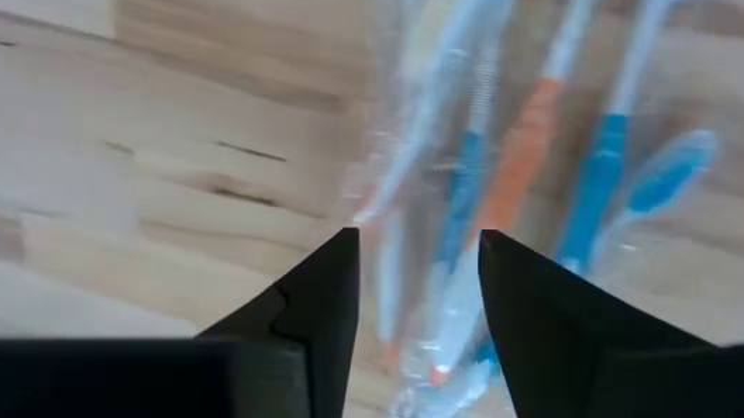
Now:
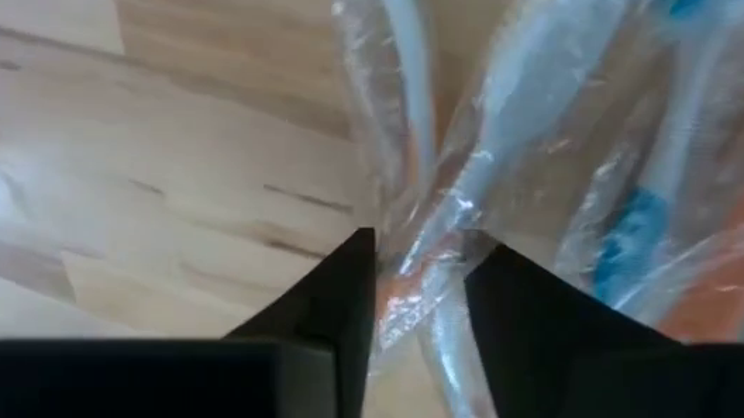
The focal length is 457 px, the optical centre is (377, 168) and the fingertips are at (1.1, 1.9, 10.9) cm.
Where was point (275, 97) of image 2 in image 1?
[232, 73]
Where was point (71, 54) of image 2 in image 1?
[66, 36]
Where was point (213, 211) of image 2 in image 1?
[172, 166]
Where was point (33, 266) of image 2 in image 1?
out of view
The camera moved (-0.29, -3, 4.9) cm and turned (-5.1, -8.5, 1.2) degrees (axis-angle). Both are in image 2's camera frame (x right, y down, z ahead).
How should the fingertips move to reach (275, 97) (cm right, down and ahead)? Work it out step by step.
In image 1: (232, 73)
Lens distortion: small
Corrected for the turn = (232, 73) rotated by (5.1, 8.5, -1.2) degrees = (299, 36)
Shift in y = 36 - 97 = -61 px
Pixels from centre = 36 - 168 = -132 px
Depth = (focal length * move down - pixels from centre * move ahead) / shift = (457 * (-3) - (-132) * 4.9) / (-61) = (-1371 - (-646.8)) / (-61) = -724.2 / (-61) = 11.9 cm
Right of the camera = (x - centre x) * depth / focal length = (275 - 377) * 11.9 / 457 = -2.7 cm
Down from the camera = (y - centre y) * depth / focal length = (97 - 168) * 11.9 / 457 = -1.8 cm
Offset = (right, down, depth) - fingertips = (-2.7, -1.8, 11.9) - (1.1, 1.9, 10.9) = (-3.8, -3.7, 1.0) cm
Between the fingers? no
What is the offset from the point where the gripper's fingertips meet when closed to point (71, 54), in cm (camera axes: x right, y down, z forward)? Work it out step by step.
In image 1: (66, 36)
Lens distortion: small
Corrected for the turn = (66, 36) rotated by (5.1, 8.5, -1.2) degrees = (147, 9)
Shift in x = 147 - 71 = 76 px
Pixels from centre = 147 - 377 = -230 px
Depth = (focal length * move right - pixels from centre * move ahead) / shift = (457 * (-0.29) - (-230) * 4.9) / 76 = (-132.53 - (-1127)) / 76 = 994.47 / 76 = 13.1 cm
Right of the camera = (x - centre x) * depth / focal length = (71 - 377) * 13.1 / 457 = -8.8 cm
Down from the camera = (y - centre y) * depth / focal length = (54 - 168) * 13.1 / 457 = -3.3 cm
Offset = (right, down, depth) - fingertips = (-8.8, -3.3, 13.1) - (1.1, 1.9, 10.9) = (-9.9, -5.2, 2.2) cm
Between the fingers? no
